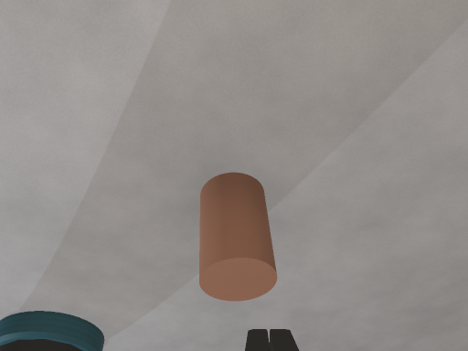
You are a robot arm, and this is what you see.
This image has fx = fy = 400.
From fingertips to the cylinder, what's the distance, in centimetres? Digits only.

8.5

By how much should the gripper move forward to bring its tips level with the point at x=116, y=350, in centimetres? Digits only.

20.5

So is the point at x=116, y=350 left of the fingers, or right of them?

left

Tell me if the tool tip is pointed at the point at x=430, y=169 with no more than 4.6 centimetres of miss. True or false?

False.

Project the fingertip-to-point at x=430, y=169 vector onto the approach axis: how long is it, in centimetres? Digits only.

13.3

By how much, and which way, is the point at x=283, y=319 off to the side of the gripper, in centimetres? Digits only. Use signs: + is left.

-3.7

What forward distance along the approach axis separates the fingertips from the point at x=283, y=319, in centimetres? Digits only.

19.4

